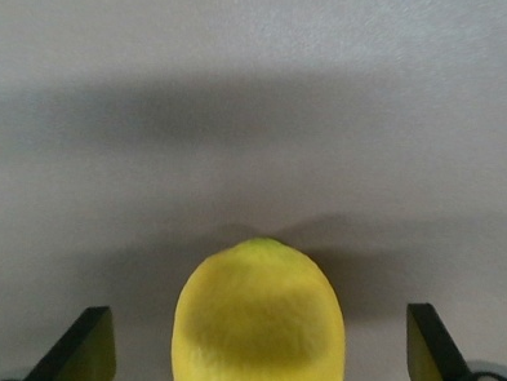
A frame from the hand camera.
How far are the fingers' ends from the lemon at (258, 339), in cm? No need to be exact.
1
